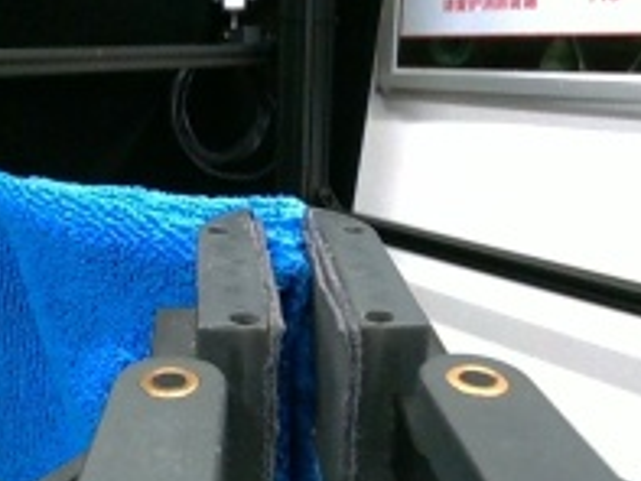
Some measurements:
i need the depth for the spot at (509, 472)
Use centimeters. Approximately 6.0 cm.
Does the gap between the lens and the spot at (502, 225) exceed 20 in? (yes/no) yes
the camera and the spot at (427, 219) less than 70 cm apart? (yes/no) no
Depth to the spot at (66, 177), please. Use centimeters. It's 124.2 cm away.
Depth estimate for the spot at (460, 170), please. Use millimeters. Roughly 1507 mm from the viewpoint.
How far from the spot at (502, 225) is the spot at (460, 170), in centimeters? About 14.2 cm apart.
